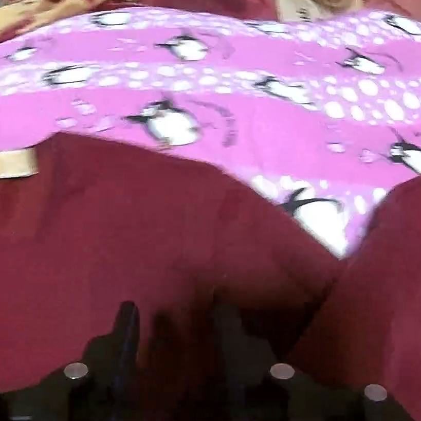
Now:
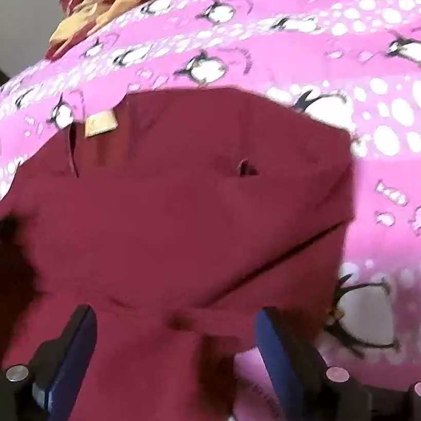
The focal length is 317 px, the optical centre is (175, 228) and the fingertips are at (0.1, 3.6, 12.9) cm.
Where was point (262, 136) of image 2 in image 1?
[248, 247]
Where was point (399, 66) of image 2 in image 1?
[403, 177]
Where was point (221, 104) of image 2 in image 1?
[193, 184]
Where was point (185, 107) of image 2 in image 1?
[140, 175]
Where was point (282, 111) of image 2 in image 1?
[268, 209]
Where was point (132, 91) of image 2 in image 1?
[64, 129]
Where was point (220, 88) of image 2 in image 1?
[192, 161]
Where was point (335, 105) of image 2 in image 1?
[329, 212]
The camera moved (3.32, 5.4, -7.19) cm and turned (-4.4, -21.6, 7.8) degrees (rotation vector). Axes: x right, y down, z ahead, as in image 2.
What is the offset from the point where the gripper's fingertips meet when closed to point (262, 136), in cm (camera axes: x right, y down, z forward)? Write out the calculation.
Same point in image 1: (248, 247)
Lens distortion: small
Without the rotation = (248, 247) rotated by (4.4, 21.6, -7.8) degrees = (394, 202)
Parallax in x = 394 − 262 = 132 px
Pixels from centre = 394 − 175 = 219 px
Depth = (focal length × move right − pixels from centre × move ahead) ÷ parallax = (317 × 3.32 − 219 × (-7.19)) ÷ 132 = (1052.44 − (-1574.61)) ÷ 132 = 2627.05 ÷ 132 = 19.9 cm
Right of the camera ≈ 5.8 cm
Down from the camera ≈ -6.0 cm
Offset = (right, down, depth) − fingertips = (5.8, -6.0, 19.9) − (0.1, 3.6, 12.9) = (5.7, -9.6, 7.0) cm
Would the fingertips close on that exact spot? no
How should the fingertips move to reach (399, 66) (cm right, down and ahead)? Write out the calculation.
Same point in image 1: (403, 177)
Lens distortion: noticeable, but triangulation still works here
Without the rotation = (403, 177) rotated by (4.4, 21.6, -7.8) degrees = (661, 61)
Parallax in x = 661 − 399 = 262 px
Pixels from centre = 661 − 175 = 486 px
Depth = (focal length × move right − pixels from centre × move ahead) ÷ parallax = (317 × 3.32 − 486 × (-7.19)) ÷ 262 = (1052.44 − (-3494.34)) ÷ 262 = 4546.78 ÷ 262 = 17.4 cm
Right of the camera ≈ 17.2 cm
Down from the camera ≈ -12.5 cm
Offset = (right, down, depth) − fingertips = (17.2, -12.5, 17.4) − (0.1, 3.6, 12.9) = (17.1, -16.1, 4.5) cm
Would the fingertips close on that exact spot? no
